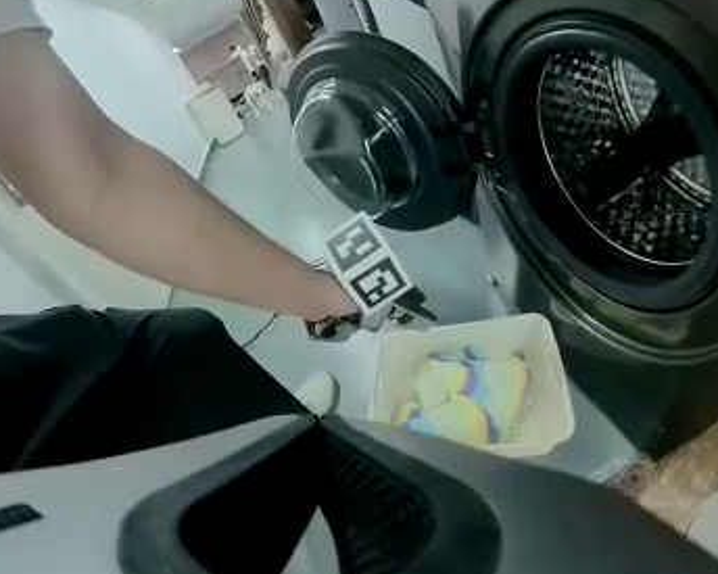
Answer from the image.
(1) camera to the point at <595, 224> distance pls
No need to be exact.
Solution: 56 cm.
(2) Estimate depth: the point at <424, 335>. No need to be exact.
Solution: 69 cm.
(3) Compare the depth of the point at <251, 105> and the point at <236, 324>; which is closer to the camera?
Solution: The point at <236, 324>.
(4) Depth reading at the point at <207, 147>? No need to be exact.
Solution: 342 cm.
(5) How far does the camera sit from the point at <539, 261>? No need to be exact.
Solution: 57 cm.
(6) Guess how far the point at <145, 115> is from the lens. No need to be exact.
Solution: 207 cm.
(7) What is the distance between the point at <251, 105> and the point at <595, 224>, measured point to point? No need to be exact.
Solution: 472 cm.
